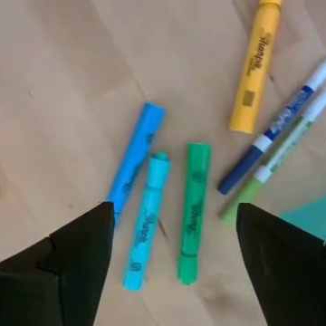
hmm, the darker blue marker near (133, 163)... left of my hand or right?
Left, I think.
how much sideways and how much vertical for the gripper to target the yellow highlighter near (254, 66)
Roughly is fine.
Needs 3 inches to the right and 2 inches up to point at the yellow highlighter near (254, 66).
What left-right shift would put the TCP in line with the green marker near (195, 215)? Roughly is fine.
Best guess: 1 inch to the right.
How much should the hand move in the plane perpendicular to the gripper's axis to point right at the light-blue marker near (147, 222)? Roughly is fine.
Slide 0 inches to the left and 3 inches down.
